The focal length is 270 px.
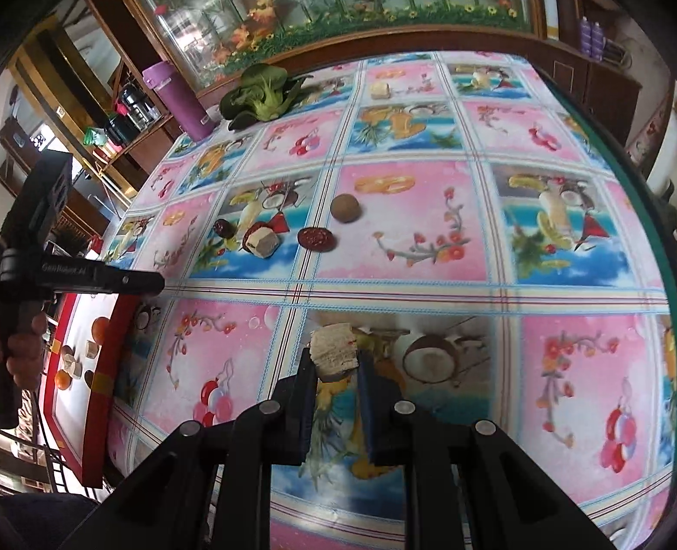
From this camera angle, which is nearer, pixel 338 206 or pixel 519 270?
pixel 519 270

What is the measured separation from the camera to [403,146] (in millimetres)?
249

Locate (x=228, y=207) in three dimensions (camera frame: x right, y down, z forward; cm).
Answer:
(-12.6, -7.9, 28.3)

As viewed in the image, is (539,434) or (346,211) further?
(346,211)

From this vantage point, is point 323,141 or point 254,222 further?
point 323,141

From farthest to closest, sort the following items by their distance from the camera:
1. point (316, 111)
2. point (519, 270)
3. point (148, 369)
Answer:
point (316, 111), point (148, 369), point (519, 270)

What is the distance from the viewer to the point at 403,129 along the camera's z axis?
268 millimetres

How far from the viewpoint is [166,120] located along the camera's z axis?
1.078 metres

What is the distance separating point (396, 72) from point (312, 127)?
20.2 cm

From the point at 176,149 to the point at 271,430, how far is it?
64.2 centimetres

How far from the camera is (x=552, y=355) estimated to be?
12.0cm

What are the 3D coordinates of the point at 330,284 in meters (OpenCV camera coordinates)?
(-0.005, 0.007, 0.191)

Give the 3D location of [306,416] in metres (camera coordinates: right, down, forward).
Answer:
(-0.010, 0.045, 0.077)

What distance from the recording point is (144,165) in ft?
4.355

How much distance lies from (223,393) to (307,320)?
8.5 centimetres

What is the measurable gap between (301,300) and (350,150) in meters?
0.177

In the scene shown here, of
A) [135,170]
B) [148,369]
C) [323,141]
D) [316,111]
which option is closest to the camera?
[148,369]

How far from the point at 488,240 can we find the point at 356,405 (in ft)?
0.474

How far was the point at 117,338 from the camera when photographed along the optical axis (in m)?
0.212

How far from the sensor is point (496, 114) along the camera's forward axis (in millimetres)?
246

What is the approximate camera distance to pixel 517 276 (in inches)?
5.99

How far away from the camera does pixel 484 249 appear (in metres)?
0.169

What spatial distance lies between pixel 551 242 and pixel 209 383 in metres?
0.284
